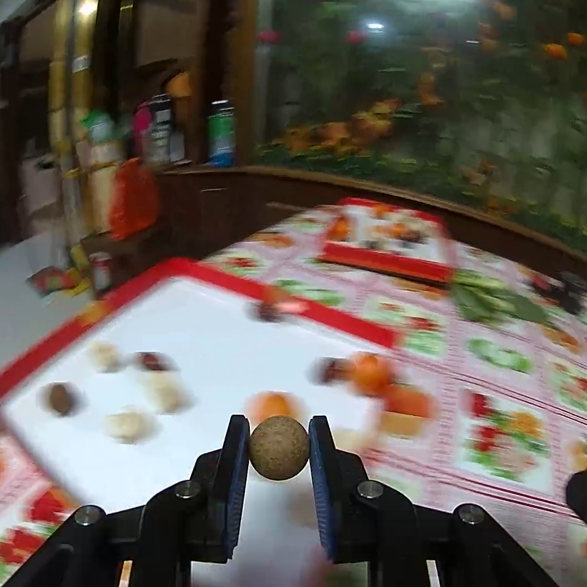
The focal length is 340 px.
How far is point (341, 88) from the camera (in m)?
1.075
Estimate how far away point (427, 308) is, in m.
0.396
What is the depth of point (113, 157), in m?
1.464
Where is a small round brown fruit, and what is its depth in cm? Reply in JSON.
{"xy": [277, 442], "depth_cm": 10.8}
